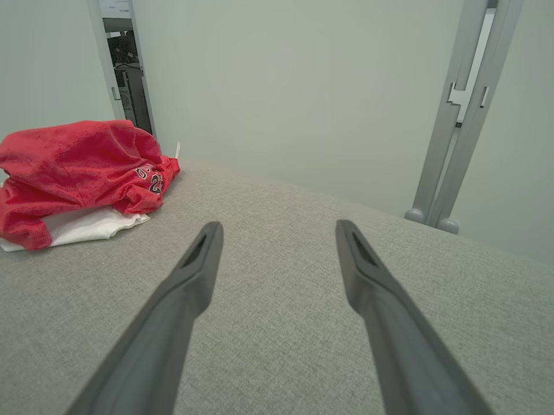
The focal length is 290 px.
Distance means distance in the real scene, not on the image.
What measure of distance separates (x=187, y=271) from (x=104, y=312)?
0.187 m

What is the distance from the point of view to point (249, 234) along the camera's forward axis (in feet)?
1.023

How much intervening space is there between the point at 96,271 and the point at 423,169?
0.611 metres

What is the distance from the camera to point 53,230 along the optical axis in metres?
0.303

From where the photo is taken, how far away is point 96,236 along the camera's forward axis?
0.303m

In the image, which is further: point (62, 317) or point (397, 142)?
point (397, 142)

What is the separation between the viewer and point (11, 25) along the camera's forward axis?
0.591 m

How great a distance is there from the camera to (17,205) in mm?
268

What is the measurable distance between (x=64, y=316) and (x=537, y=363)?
1.127ft

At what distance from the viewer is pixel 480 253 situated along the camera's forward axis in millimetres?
310

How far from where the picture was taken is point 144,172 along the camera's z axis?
0.360 metres

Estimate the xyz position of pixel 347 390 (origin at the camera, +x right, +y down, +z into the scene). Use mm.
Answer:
(42, 109, 170)

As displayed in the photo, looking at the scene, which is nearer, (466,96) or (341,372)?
(341,372)

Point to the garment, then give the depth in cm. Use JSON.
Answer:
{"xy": [71, 173], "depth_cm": 29.0}

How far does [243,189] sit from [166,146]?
2.715 feet

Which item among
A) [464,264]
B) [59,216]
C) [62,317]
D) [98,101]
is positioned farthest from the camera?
[98,101]

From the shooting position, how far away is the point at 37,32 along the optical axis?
2.080ft

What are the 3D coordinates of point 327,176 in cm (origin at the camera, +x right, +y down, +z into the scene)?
(13.3, -8.1, 75.5)
